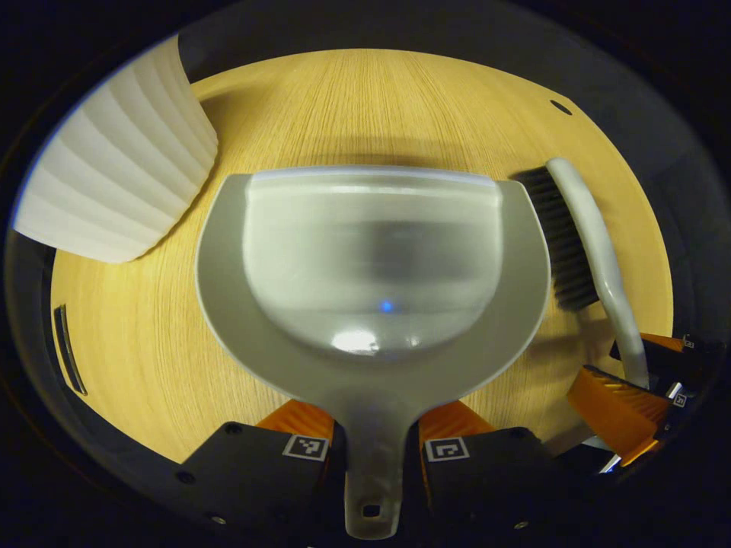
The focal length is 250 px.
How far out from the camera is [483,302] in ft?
0.482

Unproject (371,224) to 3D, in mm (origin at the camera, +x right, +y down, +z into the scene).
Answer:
(4, -37, 157)

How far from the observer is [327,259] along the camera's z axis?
0.509 feet

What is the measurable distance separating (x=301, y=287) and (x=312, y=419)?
93 mm

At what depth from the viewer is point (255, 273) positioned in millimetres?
153

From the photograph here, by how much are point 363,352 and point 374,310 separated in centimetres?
3.1

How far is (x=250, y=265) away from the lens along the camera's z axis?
15.3cm

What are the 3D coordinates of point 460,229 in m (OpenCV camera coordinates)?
(0.066, -0.035, 0.156)

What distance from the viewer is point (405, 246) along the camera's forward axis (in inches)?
6.13

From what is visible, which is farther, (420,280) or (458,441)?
(420,280)

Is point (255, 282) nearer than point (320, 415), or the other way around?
point (320, 415)

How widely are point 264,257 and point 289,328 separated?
5.7cm

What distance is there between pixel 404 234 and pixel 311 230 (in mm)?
63

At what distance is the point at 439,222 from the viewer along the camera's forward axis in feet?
0.513

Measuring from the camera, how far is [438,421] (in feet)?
0.267

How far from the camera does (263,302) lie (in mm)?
148

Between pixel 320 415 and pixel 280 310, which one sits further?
pixel 280 310

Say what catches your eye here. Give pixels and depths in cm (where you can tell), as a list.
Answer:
- dustpan (373, 259): 15.5 cm
- broom (590, 251)
- garbage bin (122, 167)
